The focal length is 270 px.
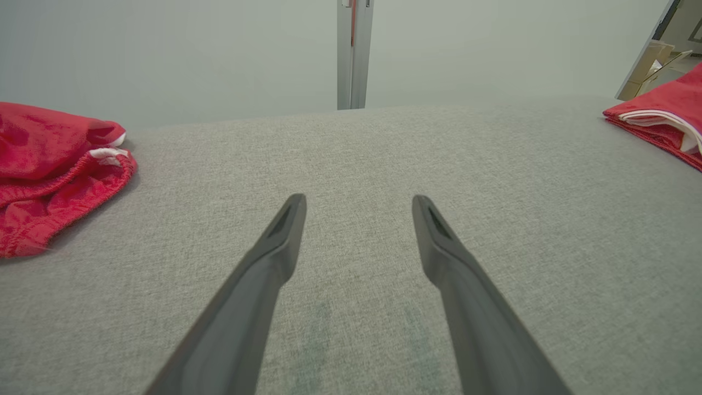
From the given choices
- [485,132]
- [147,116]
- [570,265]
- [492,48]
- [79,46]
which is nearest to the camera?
[570,265]

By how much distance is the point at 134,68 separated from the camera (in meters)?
0.512

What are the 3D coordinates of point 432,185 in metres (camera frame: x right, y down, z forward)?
(0.069, -0.002, 0.225)

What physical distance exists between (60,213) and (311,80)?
0.530 m

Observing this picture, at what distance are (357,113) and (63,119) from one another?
11.06 inches

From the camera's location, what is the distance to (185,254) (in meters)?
0.166

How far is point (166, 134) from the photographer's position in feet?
0.987

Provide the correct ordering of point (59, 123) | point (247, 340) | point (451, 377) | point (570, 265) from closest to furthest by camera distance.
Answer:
point (247, 340) < point (451, 377) < point (570, 265) < point (59, 123)

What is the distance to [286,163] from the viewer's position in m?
0.244

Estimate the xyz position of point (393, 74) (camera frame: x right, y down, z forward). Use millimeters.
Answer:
(107, -286, 665)

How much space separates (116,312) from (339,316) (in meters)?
0.120

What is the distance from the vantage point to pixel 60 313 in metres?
0.135

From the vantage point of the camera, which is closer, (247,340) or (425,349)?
(247,340)

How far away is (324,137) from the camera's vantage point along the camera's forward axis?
0.288 meters

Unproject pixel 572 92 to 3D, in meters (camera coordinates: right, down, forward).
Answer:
(0.733, -0.318, 0.857)

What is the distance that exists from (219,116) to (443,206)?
581 mm

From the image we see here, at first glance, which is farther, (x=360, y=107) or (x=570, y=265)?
(x=360, y=107)

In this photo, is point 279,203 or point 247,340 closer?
point 247,340

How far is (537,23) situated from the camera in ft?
2.234

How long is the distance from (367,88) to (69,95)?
24.87 inches

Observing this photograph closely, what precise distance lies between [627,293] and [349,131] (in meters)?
0.260

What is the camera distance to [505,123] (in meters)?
0.341

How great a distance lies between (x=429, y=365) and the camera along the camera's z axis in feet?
0.414
